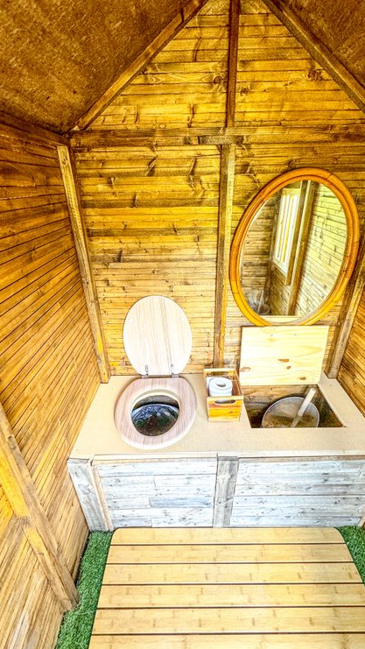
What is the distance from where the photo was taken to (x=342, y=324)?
204cm

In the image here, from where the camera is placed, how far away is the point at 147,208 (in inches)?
70.0

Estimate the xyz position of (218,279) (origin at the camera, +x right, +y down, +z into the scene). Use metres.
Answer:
(0.23, -0.29, 1.91)

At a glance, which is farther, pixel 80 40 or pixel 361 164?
pixel 361 164

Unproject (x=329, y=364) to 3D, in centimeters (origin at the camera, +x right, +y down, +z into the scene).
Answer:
(111, 31, 220)

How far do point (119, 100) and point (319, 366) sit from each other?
6.69 ft

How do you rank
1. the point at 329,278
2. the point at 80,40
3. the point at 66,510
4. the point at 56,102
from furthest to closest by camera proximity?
the point at 329,278
the point at 66,510
the point at 56,102
the point at 80,40

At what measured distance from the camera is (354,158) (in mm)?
1653

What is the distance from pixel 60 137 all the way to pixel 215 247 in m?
1.01

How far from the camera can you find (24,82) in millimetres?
1011

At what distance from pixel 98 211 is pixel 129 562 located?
212 cm

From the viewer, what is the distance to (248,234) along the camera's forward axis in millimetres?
1853

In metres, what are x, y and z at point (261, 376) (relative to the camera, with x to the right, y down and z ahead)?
(0.58, 0.38, 2.14)

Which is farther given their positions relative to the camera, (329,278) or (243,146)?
(329,278)

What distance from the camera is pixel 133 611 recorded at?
1545mm

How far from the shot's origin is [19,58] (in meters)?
0.89

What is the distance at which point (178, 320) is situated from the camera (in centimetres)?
205

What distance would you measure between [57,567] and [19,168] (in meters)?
1.81

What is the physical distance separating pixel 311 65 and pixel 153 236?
1.15 meters

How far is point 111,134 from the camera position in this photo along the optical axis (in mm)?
1597

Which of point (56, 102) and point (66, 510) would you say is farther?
point (66, 510)

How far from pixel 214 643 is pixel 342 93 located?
2.83 metres

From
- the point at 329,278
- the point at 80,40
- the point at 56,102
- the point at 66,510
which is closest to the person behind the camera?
the point at 80,40
